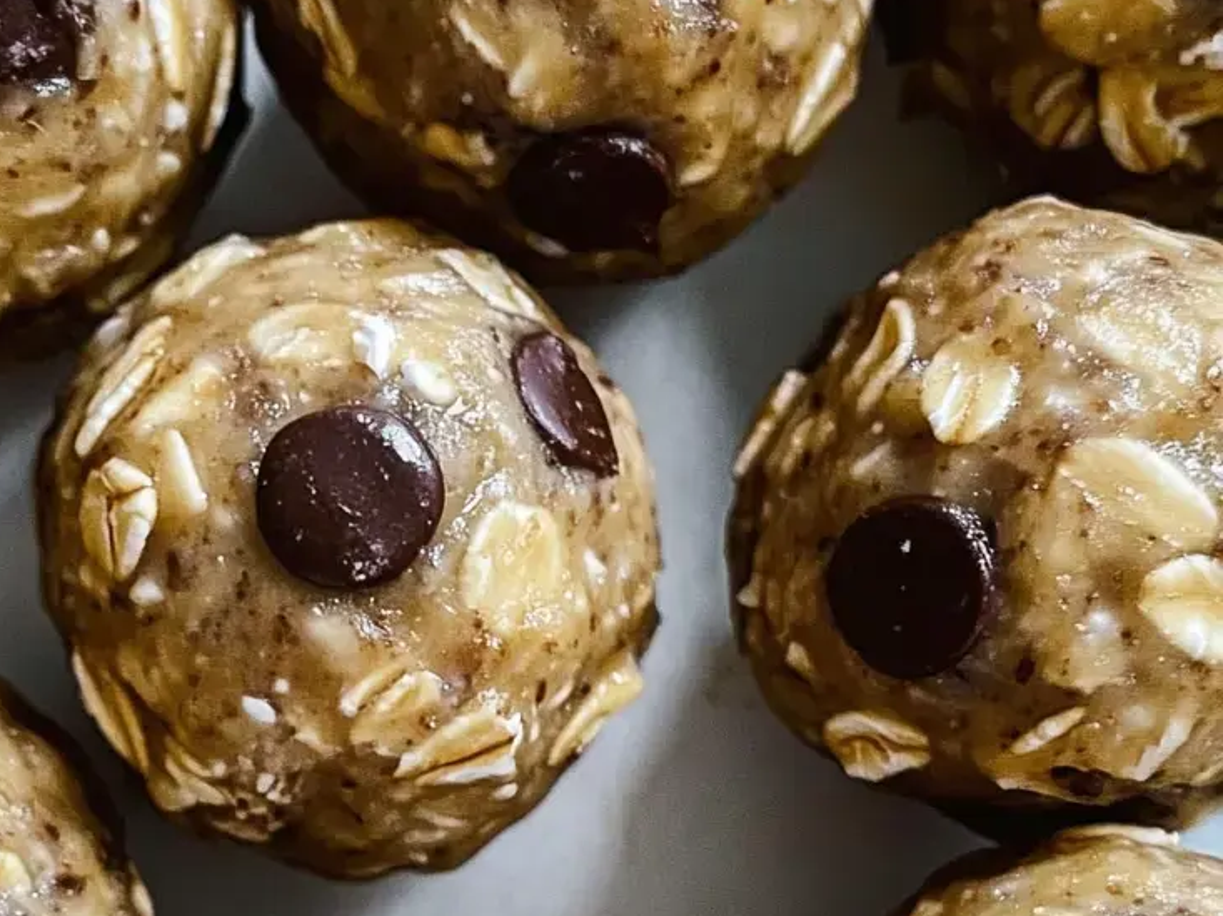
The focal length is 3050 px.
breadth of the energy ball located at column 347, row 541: 3.2 centimeters.
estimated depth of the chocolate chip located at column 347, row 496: 15.6 centimeters.
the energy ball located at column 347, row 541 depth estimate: 15.6 centimeters.
